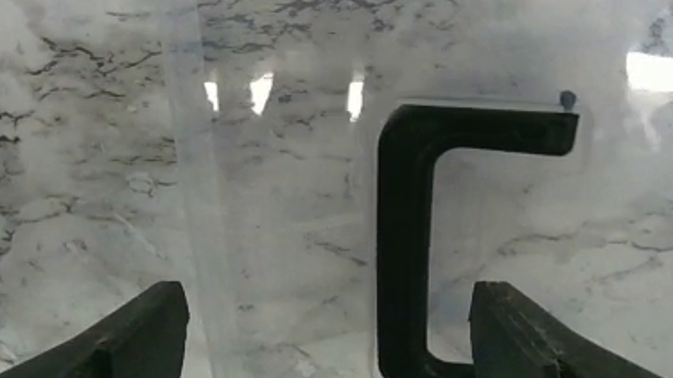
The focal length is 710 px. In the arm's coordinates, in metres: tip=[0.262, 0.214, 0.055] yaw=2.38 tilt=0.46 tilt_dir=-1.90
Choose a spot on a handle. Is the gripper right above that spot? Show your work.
Handle: at (419, 133)
Where the gripper would land: (362, 211)
Gap right in the picture: about 0.016 m
Gap up in the picture: about 0.030 m
Picture right, in the arm's axes = (cos(yaw), sin(yaw)) = (cos(2.38), sin(2.38)) = (-0.724, 0.690)
Picture up, in the arm's axes = (-sin(yaw), cos(yaw)) = (-0.690, -0.724)
Move = gap right * picture right + gap up * picture up = 0.016 * (-0.724, 0.690) + 0.030 * (-0.690, -0.724) = (-0.032, -0.011) m
New position = tip + move = (0.262, 0.214) + (-0.032, -0.011) = (0.230, 0.203) m
Length of the move = sqrt((-0.032)^2 + (-0.011)^2) = 0.034 m
Lined up (within 0.02 m)? 0.034 >= 0.02, so no
